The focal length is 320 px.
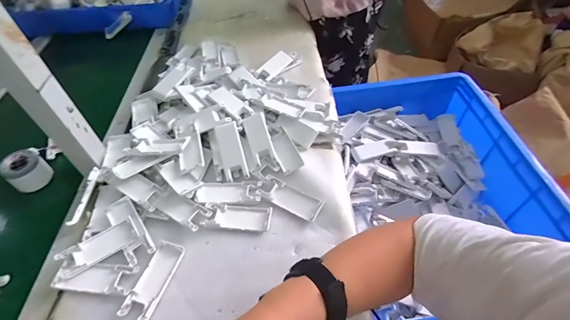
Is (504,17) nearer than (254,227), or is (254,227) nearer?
(254,227)

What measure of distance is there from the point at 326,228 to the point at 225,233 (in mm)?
152

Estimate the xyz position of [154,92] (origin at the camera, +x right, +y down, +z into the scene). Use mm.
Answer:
(-266, -137, 646)

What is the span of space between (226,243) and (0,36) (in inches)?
14.57

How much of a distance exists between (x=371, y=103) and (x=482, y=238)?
54.4 centimetres

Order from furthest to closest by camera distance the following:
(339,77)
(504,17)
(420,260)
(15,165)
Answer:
(504,17) > (339,77) > (15,165) > (420,260)

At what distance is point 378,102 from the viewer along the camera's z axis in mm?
780

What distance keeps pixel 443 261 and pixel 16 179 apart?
63.7 centimetres

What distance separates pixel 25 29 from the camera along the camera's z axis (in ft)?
2.898

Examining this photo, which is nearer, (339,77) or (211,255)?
(211,255)

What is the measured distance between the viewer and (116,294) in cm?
41.6

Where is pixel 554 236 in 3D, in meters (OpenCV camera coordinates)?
(0.468, 0.132, 0.552)

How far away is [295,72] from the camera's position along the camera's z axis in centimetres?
69.6

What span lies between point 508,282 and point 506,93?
1.382m

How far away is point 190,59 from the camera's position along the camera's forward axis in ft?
2.376

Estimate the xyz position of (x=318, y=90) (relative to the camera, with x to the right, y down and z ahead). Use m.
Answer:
(0.069, -0.147, 0.669)

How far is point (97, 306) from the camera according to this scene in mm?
407

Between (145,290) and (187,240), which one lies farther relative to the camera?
(187,240)

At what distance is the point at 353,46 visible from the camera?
0.889 meters

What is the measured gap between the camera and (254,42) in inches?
32.19

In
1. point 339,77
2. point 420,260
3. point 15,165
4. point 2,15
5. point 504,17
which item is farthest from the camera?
point 504,17

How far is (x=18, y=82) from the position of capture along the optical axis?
0.395 m

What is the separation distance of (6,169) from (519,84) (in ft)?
5.313
